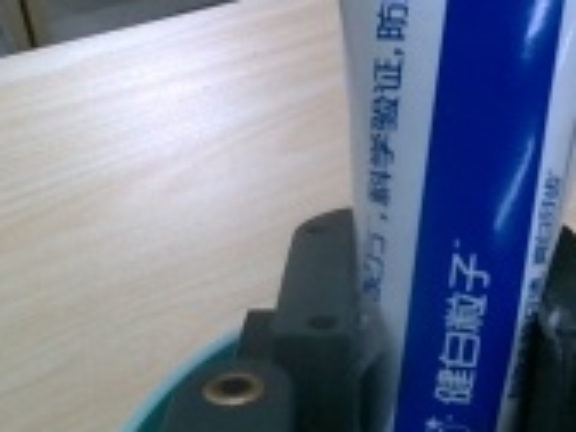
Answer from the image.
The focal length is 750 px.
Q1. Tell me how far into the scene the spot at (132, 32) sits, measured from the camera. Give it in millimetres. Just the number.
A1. 358

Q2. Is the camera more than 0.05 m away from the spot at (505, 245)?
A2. Yep.

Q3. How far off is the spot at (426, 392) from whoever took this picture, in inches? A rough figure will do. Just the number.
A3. 3

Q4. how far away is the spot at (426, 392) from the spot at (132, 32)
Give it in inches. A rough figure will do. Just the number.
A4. 12

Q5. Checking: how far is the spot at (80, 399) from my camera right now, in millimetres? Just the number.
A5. 222

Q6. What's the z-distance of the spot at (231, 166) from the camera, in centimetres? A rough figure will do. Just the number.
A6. 29

